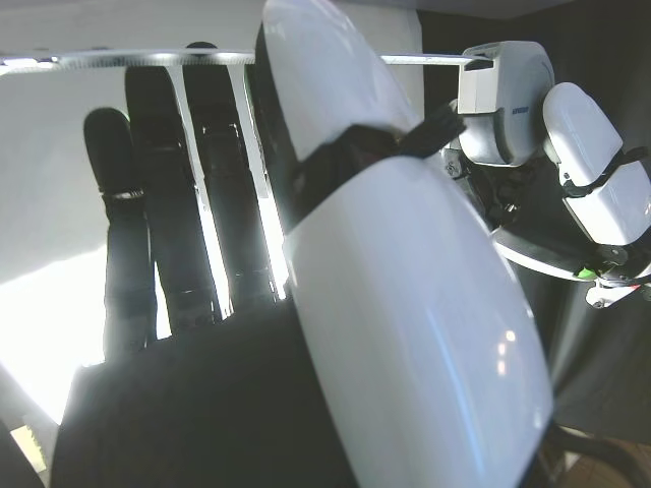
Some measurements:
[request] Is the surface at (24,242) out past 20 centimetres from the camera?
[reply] yes
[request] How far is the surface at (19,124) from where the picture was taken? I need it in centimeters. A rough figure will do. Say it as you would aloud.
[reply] thirty-one centimetres
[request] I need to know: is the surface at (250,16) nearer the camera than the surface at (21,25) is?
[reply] no
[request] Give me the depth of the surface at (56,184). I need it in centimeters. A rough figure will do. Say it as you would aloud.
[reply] thirty-four centimetres
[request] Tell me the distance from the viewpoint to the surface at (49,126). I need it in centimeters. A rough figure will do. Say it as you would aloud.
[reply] thirty-two centimetres
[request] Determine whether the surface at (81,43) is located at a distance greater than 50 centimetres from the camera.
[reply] no
